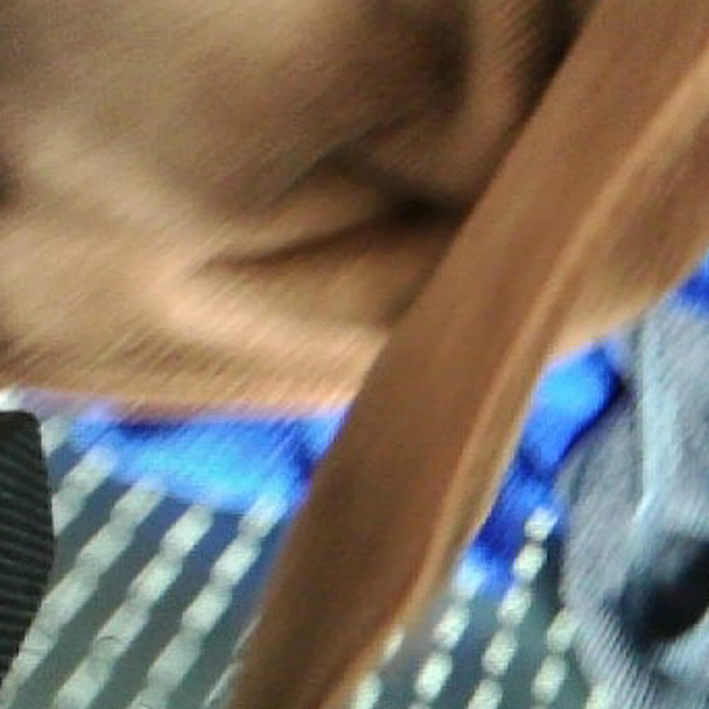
After a forward step of 30 mm, would the gripper's fingertips sit short of the grey cloth near (676, 469)? Write 1 for yes and 0 for no.
1
In this photo, would you say the grey cloth near (676, 469) is down or up from the towel near (212, 73)?
Down.
Relative position in the image: is the grey cloth near (676, 469) right or left of the towel near (212, 73)?
Right.
